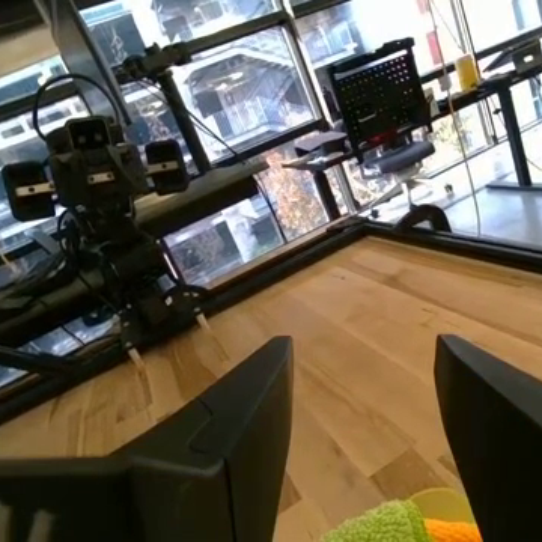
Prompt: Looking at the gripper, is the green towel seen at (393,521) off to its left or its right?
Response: right

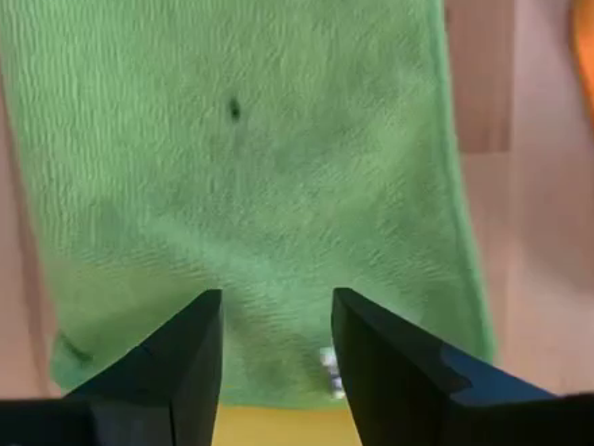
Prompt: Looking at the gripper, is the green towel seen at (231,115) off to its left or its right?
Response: left

